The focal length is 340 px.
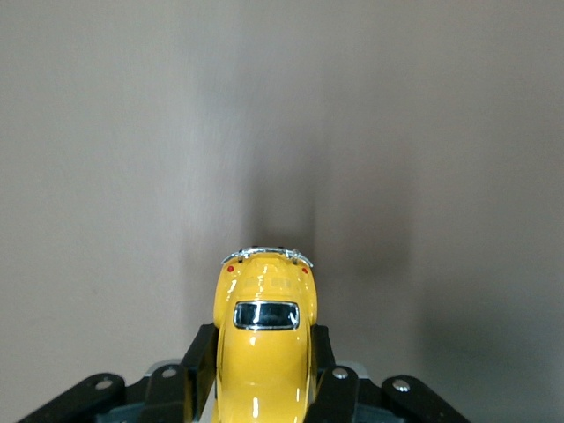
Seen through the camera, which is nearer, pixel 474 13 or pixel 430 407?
pixel 430 407

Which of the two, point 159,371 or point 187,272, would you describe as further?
point 187,272

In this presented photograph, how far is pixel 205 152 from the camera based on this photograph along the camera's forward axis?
196 millimetres

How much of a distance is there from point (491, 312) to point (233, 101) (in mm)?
202

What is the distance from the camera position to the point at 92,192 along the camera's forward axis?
7.76 inches

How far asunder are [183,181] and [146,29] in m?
0.086

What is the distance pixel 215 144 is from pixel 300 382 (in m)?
0.131

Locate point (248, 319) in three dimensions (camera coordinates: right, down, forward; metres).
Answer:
(-0.015, 0.044, 0.145)

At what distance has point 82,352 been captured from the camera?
209 millimetres

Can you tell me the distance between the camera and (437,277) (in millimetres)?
206

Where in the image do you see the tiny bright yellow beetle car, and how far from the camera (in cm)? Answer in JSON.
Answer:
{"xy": [264, 339], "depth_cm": 14.3}

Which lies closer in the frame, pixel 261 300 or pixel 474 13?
pixel 261 300

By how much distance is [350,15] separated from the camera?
0.187m

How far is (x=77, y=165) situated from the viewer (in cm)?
19.5

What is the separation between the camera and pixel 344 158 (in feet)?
0.646

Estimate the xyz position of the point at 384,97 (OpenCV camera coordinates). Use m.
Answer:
(0.056, -0.067, 0.192)

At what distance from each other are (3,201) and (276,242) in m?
0.160

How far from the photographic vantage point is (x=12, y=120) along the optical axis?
191 millimetres
